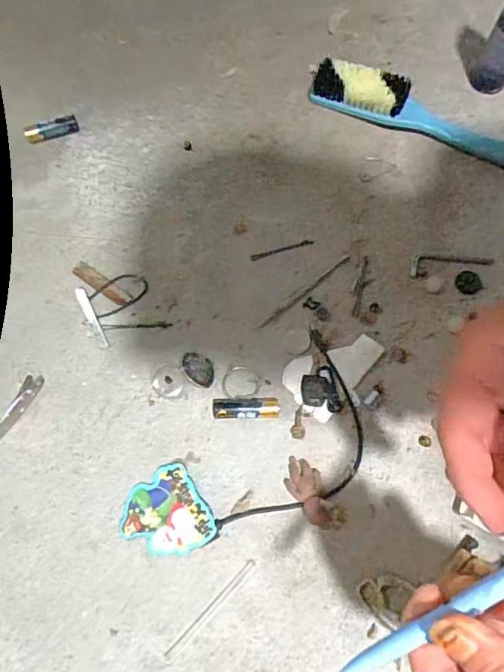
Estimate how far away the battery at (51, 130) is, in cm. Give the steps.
Endpoints: (25, 137), (78, 122)
Real size ≈ 5.2 cm
Size in pixels = √((78 - 25)² + (137 - 122)²) = 55 px
Focal length ≈ 490 px
Depth = focal length × real size / size in pixels = 490 × 5.2 / 55 = 46.3 cm
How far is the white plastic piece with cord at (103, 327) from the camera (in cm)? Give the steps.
Endpoints: (79, 306), (148, 284)
Real size ≈ 6.0 cm
Size in pixels = √((148 - 79)² + (306 - 284)²) = 72 px
Depth = focal length × real size / size in pixels = 490 × 6.0 / 72 = 40.8 cm
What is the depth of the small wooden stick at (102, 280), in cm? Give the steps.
Endpoints: (76, 265), (126, 303)
Real size ≈ 5.2 cm
Size in pixels = √((126 - 76)² + (303 - 265)²) = 63 px
Depth = focal length × real size / size in pixels = 490 × 5.2 / 63 = 40.4 cm
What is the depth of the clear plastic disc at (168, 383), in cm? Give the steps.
Endpoints: (168, 364), (168, 399)
Real size ≈ 2.7 cm
Size in pixels = 399 - 364 = 35 px
Depth = focal length × real size / size in pixels = 490 × 2.7 / 35 = 37.8 cm
